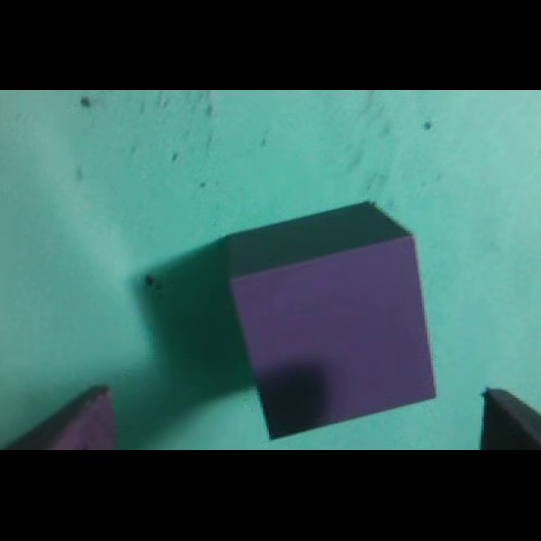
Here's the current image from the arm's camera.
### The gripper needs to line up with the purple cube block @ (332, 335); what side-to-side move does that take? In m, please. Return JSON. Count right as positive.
{"right_m": 0.013}

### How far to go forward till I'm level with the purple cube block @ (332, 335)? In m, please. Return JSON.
{"value_m": 0.047}

